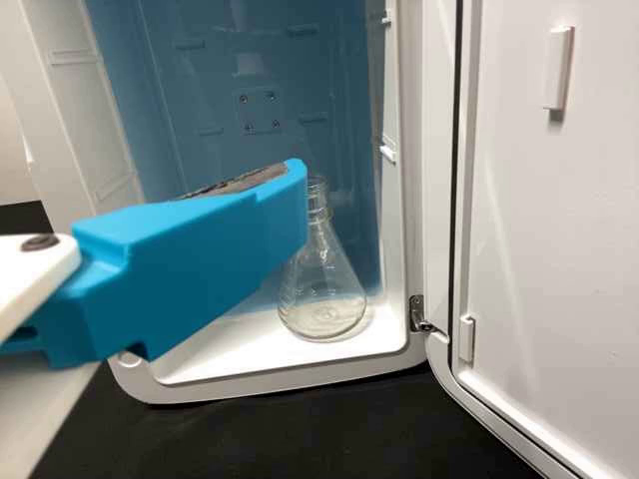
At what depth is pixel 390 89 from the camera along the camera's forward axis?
28.5 centimetres

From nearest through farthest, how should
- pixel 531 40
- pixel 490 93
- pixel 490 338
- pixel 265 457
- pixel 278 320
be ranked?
pixel 531 40 → pixel 490 93 → pixel 490 338 → pixel 265 457 → pixel 278 320

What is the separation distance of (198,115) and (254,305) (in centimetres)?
20.2

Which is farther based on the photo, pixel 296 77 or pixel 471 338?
pixel 296 77

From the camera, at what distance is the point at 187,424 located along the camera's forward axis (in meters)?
0.356

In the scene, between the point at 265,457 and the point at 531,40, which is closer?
the point at 531,40

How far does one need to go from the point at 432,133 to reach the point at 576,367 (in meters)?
0.152

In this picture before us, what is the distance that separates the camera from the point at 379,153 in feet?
1.120

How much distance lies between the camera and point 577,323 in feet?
0.728

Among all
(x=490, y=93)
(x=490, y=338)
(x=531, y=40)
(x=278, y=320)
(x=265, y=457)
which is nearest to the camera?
(x=531, y=40)

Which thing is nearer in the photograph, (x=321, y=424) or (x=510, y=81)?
(x=510, y=81)

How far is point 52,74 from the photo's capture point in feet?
0.921

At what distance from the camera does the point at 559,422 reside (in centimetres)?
25.0

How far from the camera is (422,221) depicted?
302mm

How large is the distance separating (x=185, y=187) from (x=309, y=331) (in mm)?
215

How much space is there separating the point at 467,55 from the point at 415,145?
0.067 meters

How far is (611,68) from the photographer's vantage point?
0.574 ft

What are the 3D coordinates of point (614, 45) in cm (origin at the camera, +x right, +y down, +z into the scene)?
(11.7, -7.7, 17.2)

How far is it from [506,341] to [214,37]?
1.188 feet

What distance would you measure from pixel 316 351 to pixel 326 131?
0.741 feet

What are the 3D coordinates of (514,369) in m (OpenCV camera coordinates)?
(0.123, 0.080, 0.270)

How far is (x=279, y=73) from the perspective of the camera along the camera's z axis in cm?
43.1

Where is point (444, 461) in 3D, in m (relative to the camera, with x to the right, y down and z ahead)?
(0.088, 0.150, 0.297)
